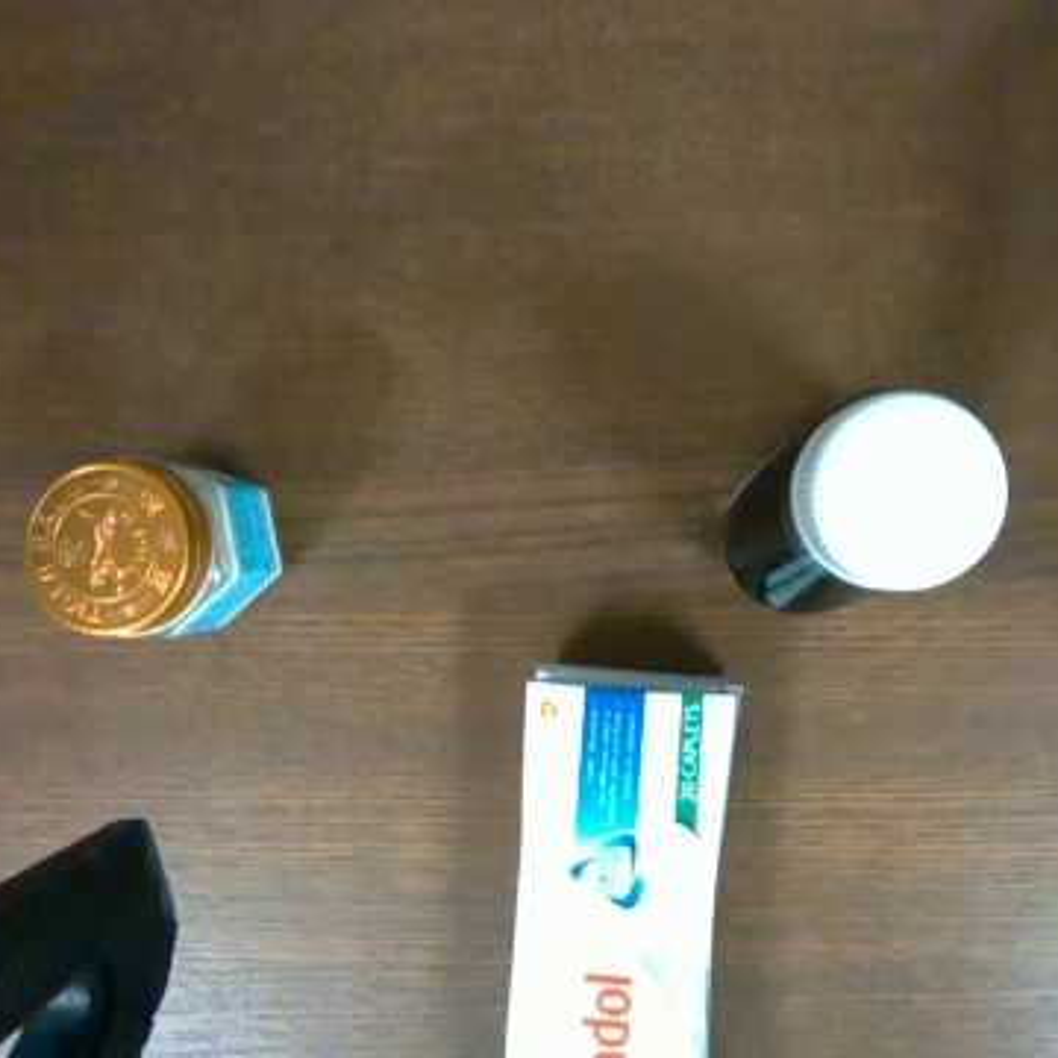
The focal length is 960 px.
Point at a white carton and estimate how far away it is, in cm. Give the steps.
Position in the image: (624, 730)
Endpoints: (523, 861), (716, 873)
Apparent span = √((716 − 523)² + (873 − 861)²) = 193 px
Actual span ≈ 4.5 cm
Depth = focal length × actual span / apparent span = 960 × 4.5 / 193 = 22.4 cm
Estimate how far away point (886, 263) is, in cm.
25.1
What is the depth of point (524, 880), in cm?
22.1
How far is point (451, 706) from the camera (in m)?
0.26
